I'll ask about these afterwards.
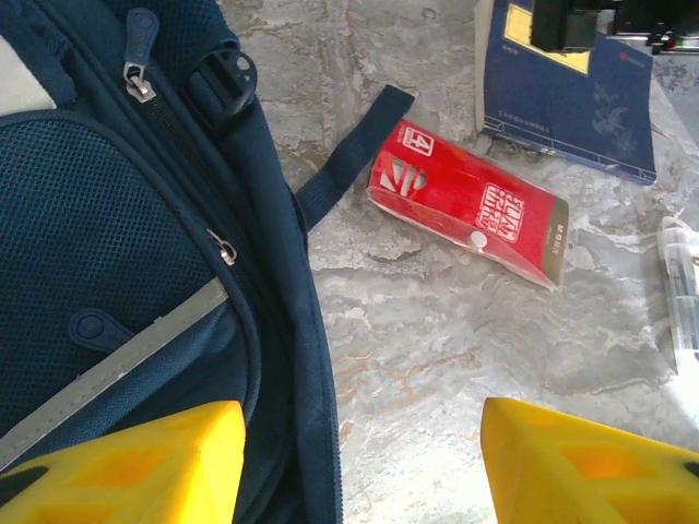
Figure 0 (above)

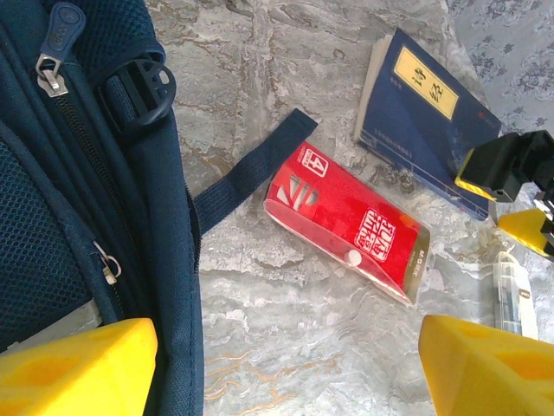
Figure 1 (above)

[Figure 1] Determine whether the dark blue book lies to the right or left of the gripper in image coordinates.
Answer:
right
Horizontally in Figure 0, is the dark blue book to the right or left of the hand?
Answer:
right
